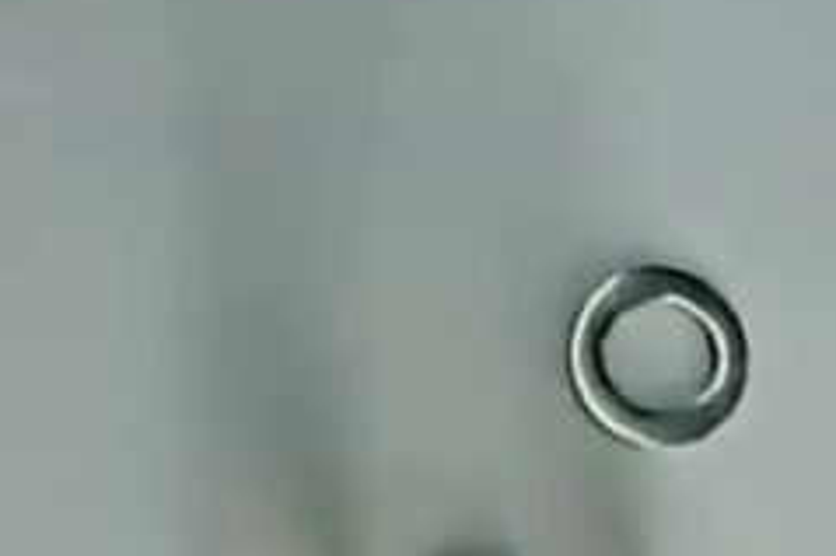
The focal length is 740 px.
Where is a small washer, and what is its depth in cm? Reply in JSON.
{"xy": [641, 284], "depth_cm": 13.8}
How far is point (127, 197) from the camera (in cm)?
14.8
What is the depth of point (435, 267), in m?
0.141
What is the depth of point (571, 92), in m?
0.152
